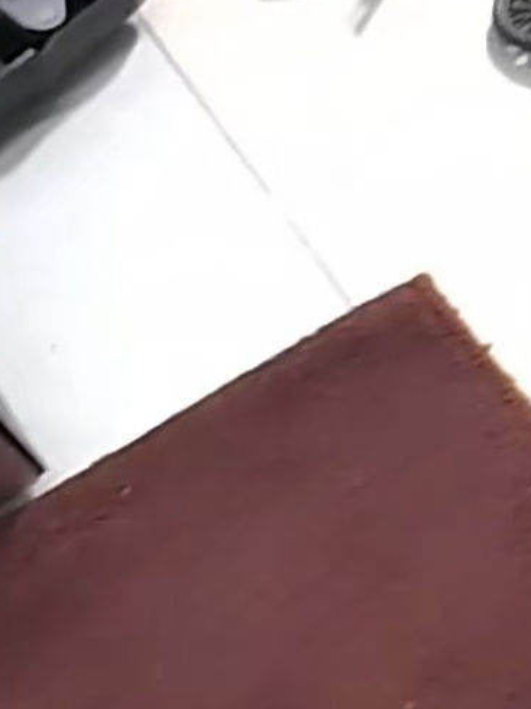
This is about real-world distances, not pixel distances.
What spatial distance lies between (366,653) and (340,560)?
2.4 centimetres

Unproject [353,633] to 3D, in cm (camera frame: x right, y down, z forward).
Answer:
(2.2, 6.9, 25.3)

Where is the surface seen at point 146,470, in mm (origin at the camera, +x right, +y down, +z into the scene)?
(-32, 32, 284)

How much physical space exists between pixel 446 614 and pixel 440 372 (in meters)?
0.067

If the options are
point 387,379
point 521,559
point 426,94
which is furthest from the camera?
point 426,94

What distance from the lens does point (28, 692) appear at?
257mm

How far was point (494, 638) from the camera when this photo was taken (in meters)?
0.246

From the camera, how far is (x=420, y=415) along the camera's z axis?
0.903 feet

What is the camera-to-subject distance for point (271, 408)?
283 millimetres

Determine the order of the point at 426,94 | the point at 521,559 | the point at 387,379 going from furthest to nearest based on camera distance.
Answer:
1. the point at 426,94
2. the point at 387,379
3. the point at 521,559

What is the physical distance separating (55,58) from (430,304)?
149 millimetres

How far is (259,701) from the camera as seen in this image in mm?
249

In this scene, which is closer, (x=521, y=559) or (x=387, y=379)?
(x=521, y=559)

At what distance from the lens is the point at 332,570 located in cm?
25.9

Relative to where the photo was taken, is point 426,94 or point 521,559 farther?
point 426,94

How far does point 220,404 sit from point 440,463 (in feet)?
0.209

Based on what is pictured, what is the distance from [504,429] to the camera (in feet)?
0.891

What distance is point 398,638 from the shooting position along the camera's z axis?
0.822 ft

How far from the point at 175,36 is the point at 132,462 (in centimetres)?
16.2

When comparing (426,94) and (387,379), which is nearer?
(387,379)

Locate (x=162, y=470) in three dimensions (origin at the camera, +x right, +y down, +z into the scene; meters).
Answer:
(-0.028, 0.032, 0.283)

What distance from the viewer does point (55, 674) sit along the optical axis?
0.259 m

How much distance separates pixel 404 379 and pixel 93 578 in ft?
0.320
